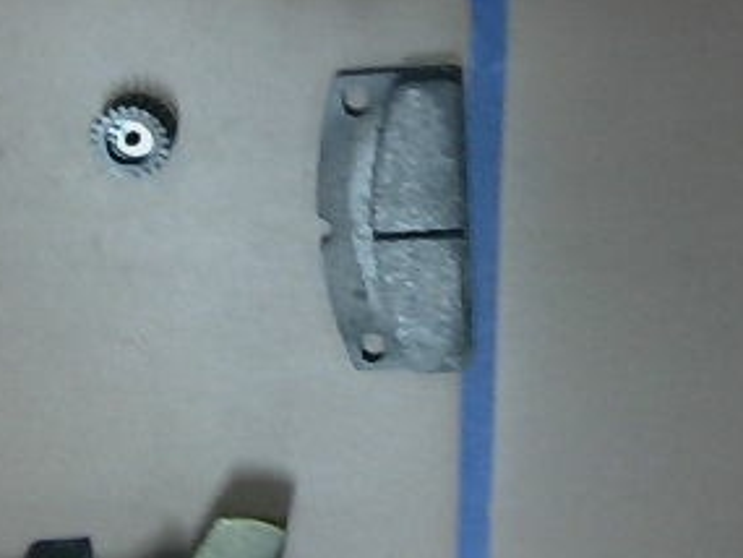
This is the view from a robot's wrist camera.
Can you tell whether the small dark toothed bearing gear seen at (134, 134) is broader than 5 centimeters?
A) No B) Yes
A
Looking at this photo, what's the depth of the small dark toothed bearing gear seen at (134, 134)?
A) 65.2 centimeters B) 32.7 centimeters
B
